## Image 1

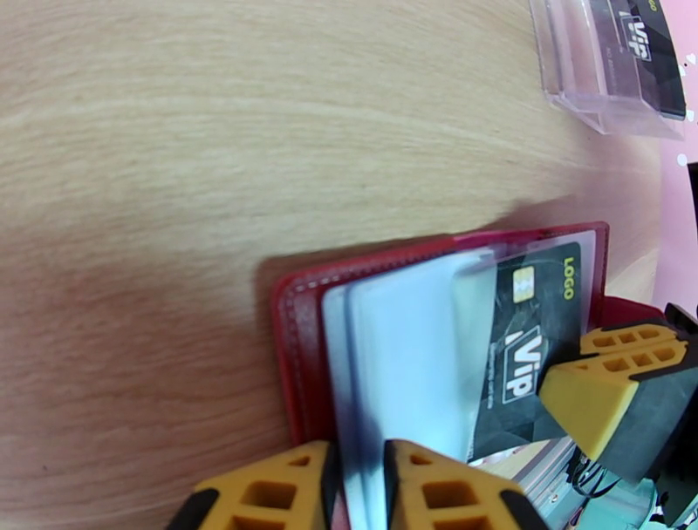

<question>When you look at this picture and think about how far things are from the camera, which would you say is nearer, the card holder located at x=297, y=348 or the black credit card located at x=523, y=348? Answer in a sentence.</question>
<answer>The card holder is in front.</answer>
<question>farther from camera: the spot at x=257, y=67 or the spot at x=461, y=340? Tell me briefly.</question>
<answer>The spot at x=461, y=340, I'd say.</answer>
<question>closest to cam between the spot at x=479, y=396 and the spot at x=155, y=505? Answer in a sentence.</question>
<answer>The spot at x=155, y=505 is closest.</answer>
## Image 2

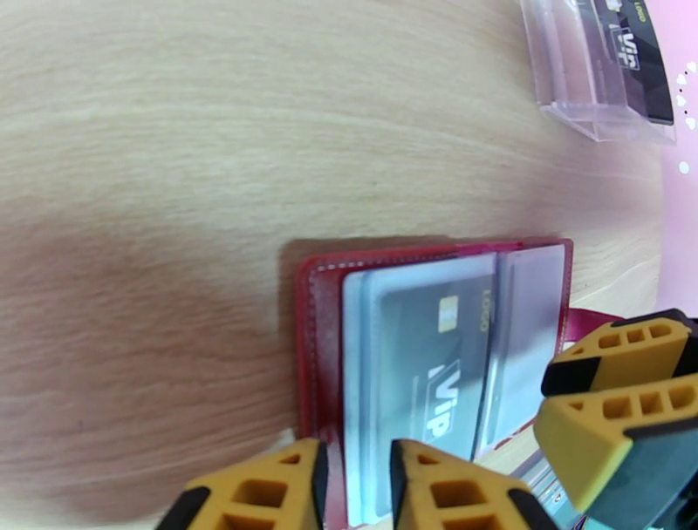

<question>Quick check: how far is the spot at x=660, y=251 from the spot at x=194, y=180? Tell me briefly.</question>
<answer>roughly 64.5cm</answer>
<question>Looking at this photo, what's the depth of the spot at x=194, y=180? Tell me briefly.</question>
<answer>About 7.7cm from the camera.</answer>
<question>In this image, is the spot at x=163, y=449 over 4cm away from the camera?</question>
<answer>yes</answer>
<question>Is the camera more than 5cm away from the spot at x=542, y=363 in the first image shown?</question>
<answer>yes</answer>
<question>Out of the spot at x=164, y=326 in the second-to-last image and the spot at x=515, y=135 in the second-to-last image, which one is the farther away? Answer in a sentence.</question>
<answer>The farther one is the spot at x=515, y=135 in the second-to-last image.</answer>
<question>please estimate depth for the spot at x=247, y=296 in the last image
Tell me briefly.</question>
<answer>Roughly 8.9cm from the viewpoint.</answer>
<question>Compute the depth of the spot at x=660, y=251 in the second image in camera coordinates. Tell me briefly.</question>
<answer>Close to 42.8cm.</answer>
